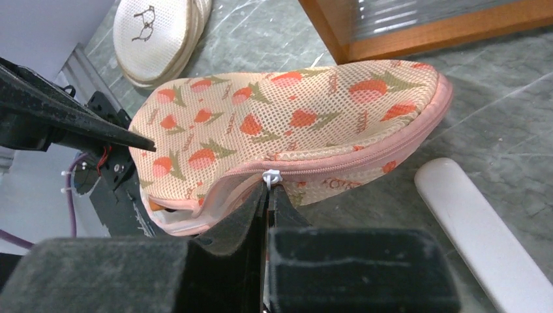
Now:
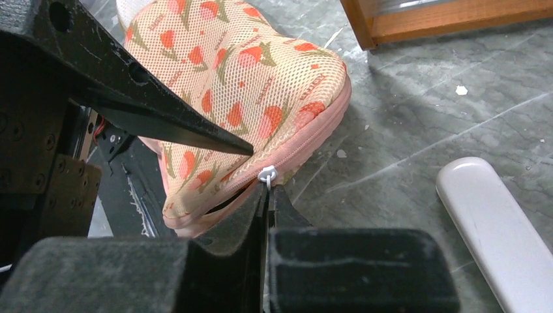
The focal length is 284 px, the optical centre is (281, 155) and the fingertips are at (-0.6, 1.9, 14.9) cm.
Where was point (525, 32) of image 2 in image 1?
[477, 49]
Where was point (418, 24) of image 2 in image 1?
[388, 47]
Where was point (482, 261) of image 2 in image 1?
[462, 249]
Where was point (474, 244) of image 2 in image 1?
[451, 233]
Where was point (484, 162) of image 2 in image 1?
[452, 162]
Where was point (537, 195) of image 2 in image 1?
[501, 186]
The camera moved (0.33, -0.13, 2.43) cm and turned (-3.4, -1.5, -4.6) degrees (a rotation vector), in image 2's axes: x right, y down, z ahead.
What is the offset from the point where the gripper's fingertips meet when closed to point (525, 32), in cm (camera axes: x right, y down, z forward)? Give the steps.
Same point in image 1: (477, 49)
Lens distortion: small
With the camera's turn undone = (477, 49) rotated by (3.4, 1.5, 4.6) degrees = (502, 44)
Parallax in x = 502 - 525 = -23 px
Pixels from centre = 502 - 281 = 221 px
Depth = (focal length * move right - pixels from centre * move ahead) / parallax = (284 * 0.33 - 221 * 2.43) / (-23) = (93.72 - 537.03) / (-23) = -443.31 / (-23) = 19.3 cm
Right of the camera ~ 16.8 cm
Down from the camera ~ -8.5 cm
Offset = (right, down, depth) - fingertips = (16.8, -8.5, 19.3) - (-0.6, 1.9, 14.9) = (17.4, -10.4, 4.4) cm
Would closing now pinch that exact spot? no
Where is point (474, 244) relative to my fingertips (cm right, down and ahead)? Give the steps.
Same point in image 1: (451, 233)
Lens distortion: small
With the camera's turn undone = (451, 233) rotated by (3.4, 1.5, 4.6) degrees = (452, 230)
Parallax in x = 452 - 474 = -22 px
Pixels from centre = 452 - 281 = 171 px
Depth = (focal length * move right - pixels from centre * move ahead) / parallax = (284 * 0.33 - 171 * 2.43) / (-22) = (93.72 - 415.53) / (-22) = -321.81 / (-22) = 14.6 cm
Right of the camera ~ 10.1 cm
Down from the camera ~ 4.7 cm
Offset = (right, down, depth) - fingertips = (10.1, 4.7, 14.6) - (-0.6, 1.9, 14.9) = (10.7, 2.8, -0.3) cm
Would closing now pinch that exact spot? no
